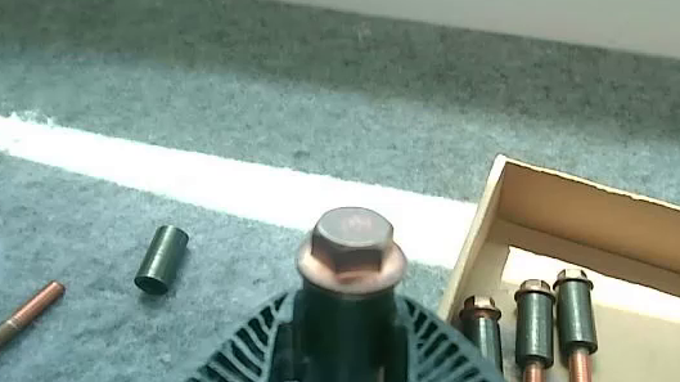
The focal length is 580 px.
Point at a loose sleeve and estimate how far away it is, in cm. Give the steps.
Pixel: (163, 260)
Edges: (148, 293), (178, 228)
Span in pixels = √((178 - 148)² + (293 - 228)²) = 72 px
True span ≈ 3.8 cm
Distance = focal length · true span / span in pixels = 580 · 3.8 / 72 = 30.6 cm
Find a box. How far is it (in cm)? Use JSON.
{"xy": [618, 225], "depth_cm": 31.5}
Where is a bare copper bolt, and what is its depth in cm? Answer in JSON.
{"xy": [3, 333], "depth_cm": 28.1}
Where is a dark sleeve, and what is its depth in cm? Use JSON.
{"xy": [351, 326], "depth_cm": 11.0}
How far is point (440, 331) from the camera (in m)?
0.111
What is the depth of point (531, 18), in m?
0.466
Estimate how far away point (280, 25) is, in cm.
47.7
